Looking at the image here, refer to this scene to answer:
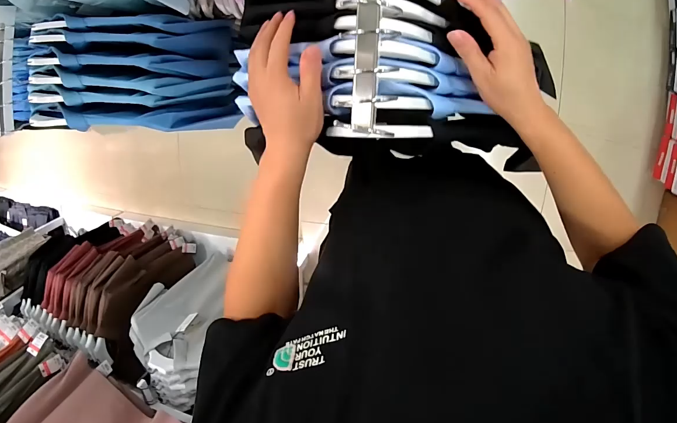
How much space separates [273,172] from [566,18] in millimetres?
1496

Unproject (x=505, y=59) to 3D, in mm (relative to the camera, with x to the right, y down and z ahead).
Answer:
(170, -155, 314)

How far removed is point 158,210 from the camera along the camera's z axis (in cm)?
181.9

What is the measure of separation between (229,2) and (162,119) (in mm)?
269

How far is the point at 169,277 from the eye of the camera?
137.4 cm

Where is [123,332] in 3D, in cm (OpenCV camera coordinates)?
(-79.2, 44.7, 109.7)

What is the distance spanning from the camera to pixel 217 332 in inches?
16.32

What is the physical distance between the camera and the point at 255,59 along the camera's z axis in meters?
0.38

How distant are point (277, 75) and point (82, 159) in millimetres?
2262

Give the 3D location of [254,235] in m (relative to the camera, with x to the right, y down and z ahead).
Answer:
(-0.099, 0.028, 0.412)

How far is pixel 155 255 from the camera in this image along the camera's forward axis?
1425mm

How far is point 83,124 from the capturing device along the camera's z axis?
515 millimetres

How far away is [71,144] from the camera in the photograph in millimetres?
1915

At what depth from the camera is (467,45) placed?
0.32 meters

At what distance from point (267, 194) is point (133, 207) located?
1848 mm

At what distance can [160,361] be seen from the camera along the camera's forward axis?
3.151ft

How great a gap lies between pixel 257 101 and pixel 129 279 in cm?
114.2

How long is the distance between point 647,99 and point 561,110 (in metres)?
0.49
